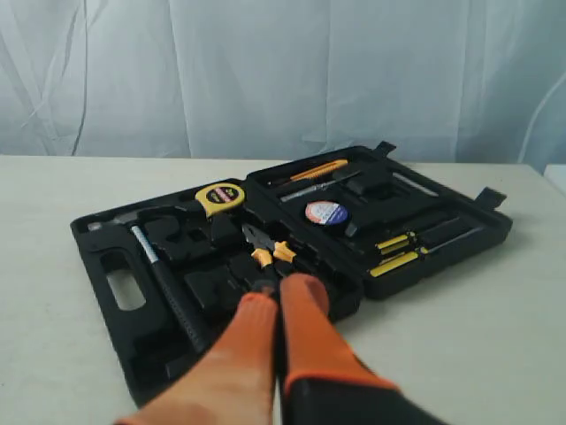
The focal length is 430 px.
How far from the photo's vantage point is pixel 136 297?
421 mm

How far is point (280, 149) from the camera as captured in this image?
774 mm

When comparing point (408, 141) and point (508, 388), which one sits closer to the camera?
point (508, 388)

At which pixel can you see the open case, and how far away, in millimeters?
[125, 355], 340 millimeters

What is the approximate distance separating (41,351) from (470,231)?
17.82 inches

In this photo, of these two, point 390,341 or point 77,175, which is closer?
point 390,341

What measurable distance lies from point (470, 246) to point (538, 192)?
0.690ft

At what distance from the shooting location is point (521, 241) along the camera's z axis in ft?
1.67

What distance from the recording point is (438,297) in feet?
1.40

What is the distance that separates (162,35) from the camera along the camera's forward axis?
69.5 cm

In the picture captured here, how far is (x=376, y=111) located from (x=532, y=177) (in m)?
0.26

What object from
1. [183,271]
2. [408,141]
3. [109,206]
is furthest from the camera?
[408,141]

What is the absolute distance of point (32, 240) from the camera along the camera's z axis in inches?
20.16

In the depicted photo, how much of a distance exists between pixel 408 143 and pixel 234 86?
0.31 m

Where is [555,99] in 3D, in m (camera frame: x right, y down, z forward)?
(0.441, -0.152, 0.709)

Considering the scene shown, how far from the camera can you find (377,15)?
2.150 ft

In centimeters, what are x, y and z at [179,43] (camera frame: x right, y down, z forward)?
(-16.2, -23.9, 69.7)

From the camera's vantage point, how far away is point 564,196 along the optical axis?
0.60 m
